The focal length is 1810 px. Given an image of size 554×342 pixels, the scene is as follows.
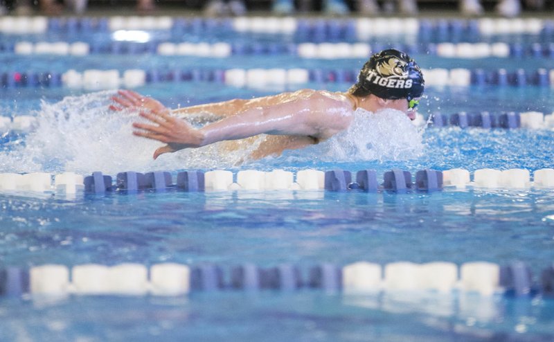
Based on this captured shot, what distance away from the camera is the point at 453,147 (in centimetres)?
941

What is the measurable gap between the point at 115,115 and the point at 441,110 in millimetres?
3373

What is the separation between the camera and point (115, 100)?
26.3 feet

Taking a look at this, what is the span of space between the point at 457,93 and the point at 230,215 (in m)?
5.90

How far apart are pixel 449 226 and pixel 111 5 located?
1277cm

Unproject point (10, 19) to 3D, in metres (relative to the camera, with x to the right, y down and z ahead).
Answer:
(-2.43, -1.38, 16.50)

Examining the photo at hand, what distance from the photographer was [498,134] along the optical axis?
1016 cm

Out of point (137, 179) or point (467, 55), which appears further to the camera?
point (467, 55)

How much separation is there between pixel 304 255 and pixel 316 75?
718cm

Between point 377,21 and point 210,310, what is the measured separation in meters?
12.1

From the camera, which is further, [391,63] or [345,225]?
[391,63]

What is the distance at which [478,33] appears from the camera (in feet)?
53.9

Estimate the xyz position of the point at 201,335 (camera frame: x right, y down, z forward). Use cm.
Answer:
(-19, 41, 452)

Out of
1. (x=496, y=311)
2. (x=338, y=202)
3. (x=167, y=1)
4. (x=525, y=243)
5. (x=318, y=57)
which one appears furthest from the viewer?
(x=167, y=1)

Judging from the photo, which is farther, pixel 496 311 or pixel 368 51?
pixel 368 51

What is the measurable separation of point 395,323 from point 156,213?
222 centimetres

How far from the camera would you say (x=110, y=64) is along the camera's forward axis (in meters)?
13.7

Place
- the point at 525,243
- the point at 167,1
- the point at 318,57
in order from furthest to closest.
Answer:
1. the point at 167,1
2. the point at 318,57
3. the point at 525,243

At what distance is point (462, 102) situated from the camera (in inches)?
467

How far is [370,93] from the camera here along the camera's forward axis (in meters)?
8.27

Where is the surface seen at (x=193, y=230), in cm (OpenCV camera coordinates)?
(-29, 21, 630)

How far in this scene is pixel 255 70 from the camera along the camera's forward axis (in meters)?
13.1

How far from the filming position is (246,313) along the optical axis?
16.0 feet
